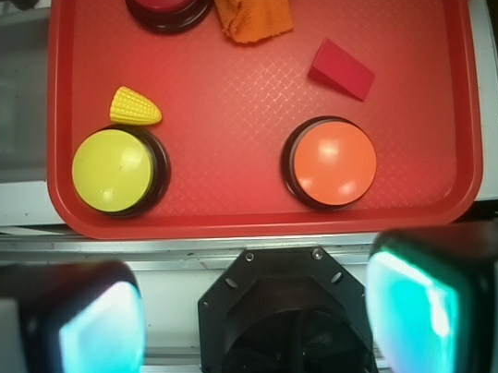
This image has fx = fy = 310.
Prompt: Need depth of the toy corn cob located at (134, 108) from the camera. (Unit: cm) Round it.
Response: 28 cm.

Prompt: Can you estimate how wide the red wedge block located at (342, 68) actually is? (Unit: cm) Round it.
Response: 4 cm.

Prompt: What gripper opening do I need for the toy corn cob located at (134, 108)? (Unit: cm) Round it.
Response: 3 cm.

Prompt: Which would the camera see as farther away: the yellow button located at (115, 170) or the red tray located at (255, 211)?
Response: The red tray.

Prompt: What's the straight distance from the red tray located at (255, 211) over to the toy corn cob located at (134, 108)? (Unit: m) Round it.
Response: 0.15 m.

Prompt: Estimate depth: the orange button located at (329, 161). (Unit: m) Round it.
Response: 0.28 m.

